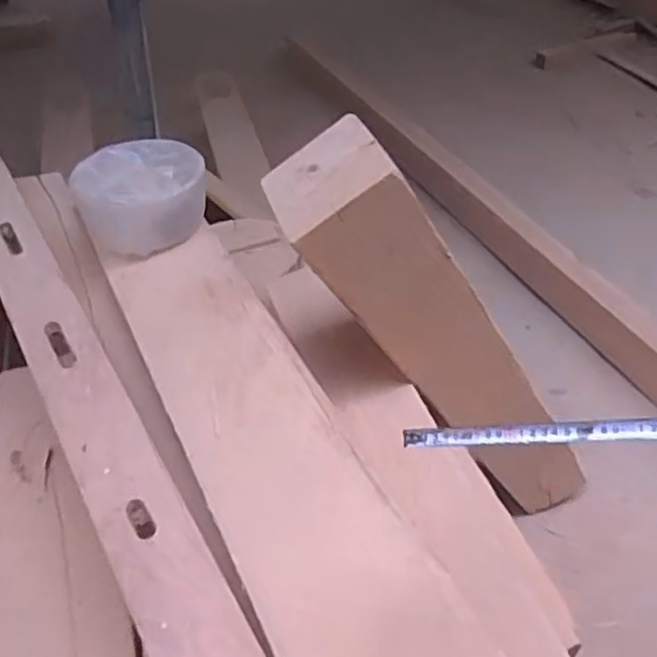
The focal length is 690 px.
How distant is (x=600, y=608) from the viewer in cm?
129.9

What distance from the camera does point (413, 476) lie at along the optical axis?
0.949 metres

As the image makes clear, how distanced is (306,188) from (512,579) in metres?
0.558

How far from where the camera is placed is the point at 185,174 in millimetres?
921

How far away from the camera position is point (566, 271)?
1829 mm

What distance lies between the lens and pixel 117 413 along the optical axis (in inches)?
26.70

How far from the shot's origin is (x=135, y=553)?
0.570m

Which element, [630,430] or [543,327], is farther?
[543,327]

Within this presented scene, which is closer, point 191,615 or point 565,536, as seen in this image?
point 191,615

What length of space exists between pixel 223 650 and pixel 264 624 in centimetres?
5.0

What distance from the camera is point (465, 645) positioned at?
0.529m

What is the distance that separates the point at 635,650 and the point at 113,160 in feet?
3.970

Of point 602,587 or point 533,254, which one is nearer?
point 602,587

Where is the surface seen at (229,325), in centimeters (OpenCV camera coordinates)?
(-11.5, -0.3, 80.1)

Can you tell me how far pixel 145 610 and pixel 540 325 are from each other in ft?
5.017

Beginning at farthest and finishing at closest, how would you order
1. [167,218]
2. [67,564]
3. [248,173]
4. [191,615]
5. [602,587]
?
[248,173] → [602,587] → [167,218] → [67,564] → [191,615]

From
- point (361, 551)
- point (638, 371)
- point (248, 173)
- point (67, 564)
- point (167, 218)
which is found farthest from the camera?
point (248, 173)

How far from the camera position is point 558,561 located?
136.5 centimetres

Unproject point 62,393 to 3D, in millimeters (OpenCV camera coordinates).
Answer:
(-272, 66, 703)

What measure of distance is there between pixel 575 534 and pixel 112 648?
40.65 inches

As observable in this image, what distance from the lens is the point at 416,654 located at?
529mm

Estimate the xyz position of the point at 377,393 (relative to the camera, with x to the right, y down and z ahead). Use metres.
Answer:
(0.072, 0.096, 1.018)

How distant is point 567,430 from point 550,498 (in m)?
0.915
